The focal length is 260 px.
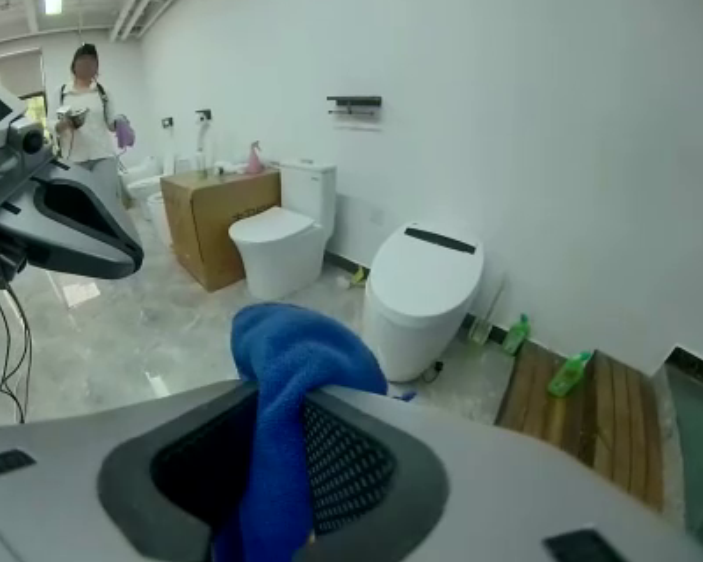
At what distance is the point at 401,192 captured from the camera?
142.6cm

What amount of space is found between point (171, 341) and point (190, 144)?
8.625 ft

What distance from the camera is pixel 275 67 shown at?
1481 millimetres

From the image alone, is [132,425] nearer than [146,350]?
Yes

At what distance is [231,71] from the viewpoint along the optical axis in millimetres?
1707

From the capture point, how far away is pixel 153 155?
341.0cm

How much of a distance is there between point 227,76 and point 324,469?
268.3 cm

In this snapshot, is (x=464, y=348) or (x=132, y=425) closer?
(x=132, y=425)

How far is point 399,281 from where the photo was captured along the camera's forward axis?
982mm

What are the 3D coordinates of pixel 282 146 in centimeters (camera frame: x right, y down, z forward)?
(-47.9, -99.2, 176.7)

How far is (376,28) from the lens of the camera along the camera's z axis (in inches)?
41.37

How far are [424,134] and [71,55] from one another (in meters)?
5.03

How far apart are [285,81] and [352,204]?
0.98m

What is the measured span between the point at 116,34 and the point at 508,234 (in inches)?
205.34

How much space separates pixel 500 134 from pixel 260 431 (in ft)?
4.41

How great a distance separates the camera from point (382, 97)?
1.23 m

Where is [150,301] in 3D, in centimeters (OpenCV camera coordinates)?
(-123.3, 15.3, 136.0)

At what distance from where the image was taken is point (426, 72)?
106.2cm

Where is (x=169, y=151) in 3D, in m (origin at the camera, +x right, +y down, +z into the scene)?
(-2.565, -1.879, 2.993)

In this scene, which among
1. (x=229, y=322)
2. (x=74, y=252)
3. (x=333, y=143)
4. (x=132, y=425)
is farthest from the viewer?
(x=333, y=143)

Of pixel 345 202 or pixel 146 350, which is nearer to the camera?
pixel 146 350

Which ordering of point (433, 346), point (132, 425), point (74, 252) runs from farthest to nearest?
point (433, 346)
point (74, 252)
point (132, 425)

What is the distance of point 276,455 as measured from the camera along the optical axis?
0.302ft
